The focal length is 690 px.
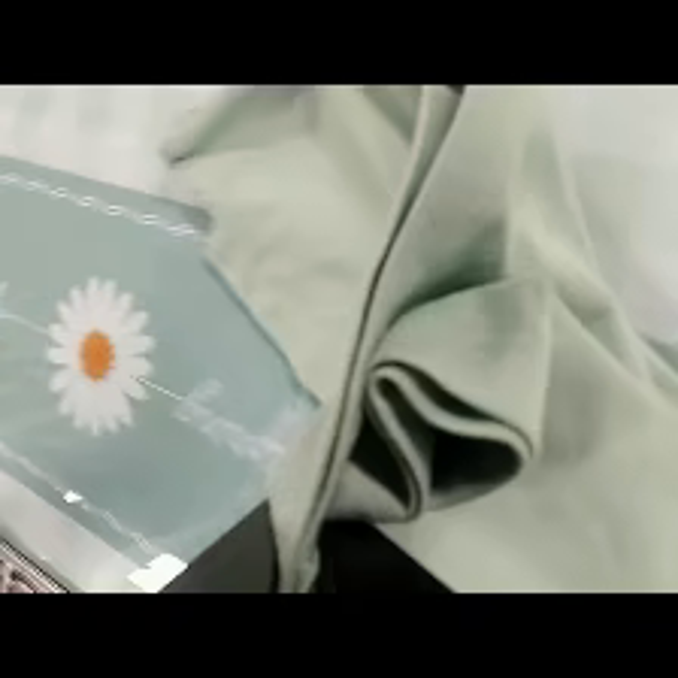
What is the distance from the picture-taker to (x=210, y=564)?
0.143 meters

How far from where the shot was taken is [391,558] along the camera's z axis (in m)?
0.147

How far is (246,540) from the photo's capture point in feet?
0.517
